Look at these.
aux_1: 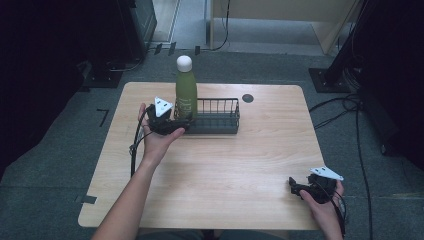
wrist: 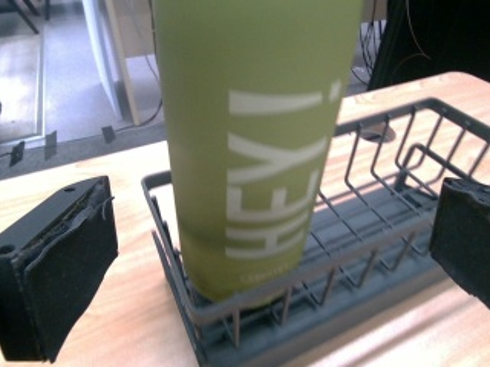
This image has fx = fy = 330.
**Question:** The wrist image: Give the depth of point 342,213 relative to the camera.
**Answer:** 11.0 in

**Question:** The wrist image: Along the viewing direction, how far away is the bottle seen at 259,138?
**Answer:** 4.3 in

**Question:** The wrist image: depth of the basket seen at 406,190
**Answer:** 11.8 in

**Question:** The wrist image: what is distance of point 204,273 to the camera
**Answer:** 6.5 in

